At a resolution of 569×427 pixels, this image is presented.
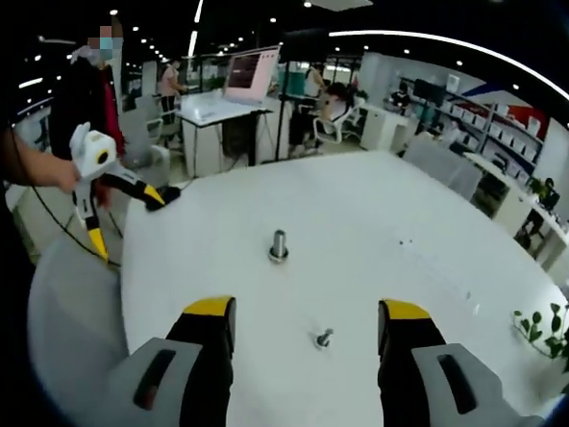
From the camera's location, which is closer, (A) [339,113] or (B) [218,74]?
(A) [339,113]

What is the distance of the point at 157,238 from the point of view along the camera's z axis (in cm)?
38.1

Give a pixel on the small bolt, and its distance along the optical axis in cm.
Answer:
(322, 339), 23.5 cm

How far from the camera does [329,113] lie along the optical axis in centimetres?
197.4

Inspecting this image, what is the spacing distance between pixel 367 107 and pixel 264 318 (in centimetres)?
350.2

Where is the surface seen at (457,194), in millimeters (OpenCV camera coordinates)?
(807, -88, 698)

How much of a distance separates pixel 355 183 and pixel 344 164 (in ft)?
0.482

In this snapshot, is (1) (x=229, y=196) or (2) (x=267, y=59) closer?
(1) (x=229, y=196)

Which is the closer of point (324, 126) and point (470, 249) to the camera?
point (470, 249)

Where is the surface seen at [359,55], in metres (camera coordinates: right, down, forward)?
(1.720, -3.790, 3.542)

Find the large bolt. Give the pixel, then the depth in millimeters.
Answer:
(279, 246), 343 millimeters

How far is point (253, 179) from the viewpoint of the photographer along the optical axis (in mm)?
601

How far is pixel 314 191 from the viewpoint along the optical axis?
572 mm

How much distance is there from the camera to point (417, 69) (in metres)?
2.957

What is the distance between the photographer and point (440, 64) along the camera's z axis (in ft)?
8.257

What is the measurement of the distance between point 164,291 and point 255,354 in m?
0.183

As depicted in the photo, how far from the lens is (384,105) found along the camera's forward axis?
11.435 feet

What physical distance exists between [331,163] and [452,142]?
391.7 centimetres

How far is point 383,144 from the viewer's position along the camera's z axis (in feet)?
9.717
